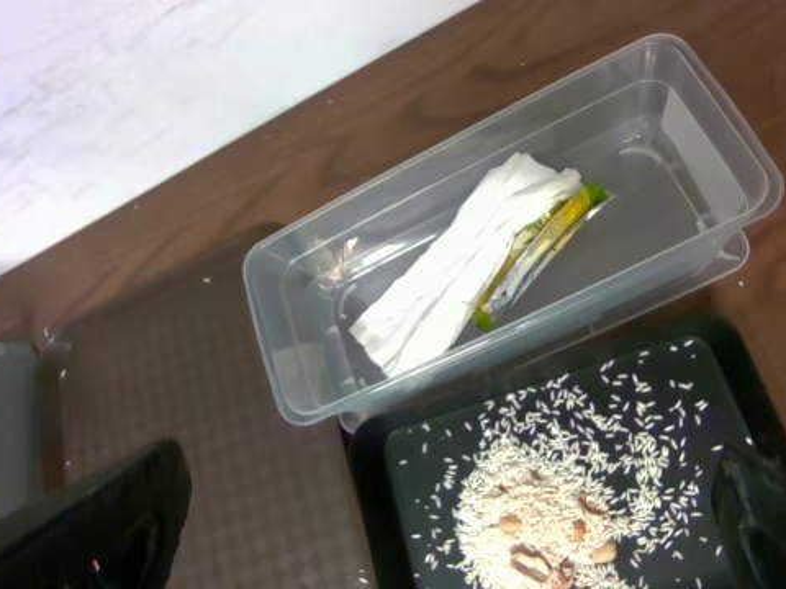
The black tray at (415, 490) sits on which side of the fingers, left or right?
Going by the photo, left.
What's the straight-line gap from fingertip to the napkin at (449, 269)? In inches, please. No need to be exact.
Estimated at 12 inches.
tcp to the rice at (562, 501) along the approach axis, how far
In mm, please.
Roughly 198 millimetres.
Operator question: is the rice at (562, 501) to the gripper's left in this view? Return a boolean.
False
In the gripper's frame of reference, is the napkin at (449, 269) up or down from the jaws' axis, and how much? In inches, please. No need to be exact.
The gripper's vertical error to the napkin at (449, 269), expressed in its own frame, is 3 inches down.
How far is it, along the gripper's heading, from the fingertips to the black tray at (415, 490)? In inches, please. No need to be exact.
About 9 inches.
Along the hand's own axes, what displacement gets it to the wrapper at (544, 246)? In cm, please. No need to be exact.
It's 7 centimetres right, 6 centimetres down and 29 centimetres forward in the gripper's frame.
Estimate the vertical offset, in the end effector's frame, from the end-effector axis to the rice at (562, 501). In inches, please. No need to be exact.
The gripper's vertical error to the rice at (562, 501), expressed in its own frame, is 8 inches down.
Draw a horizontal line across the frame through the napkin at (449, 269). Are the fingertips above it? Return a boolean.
False.
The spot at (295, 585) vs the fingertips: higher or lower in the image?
The spot at (295, 585) is lower in the image.
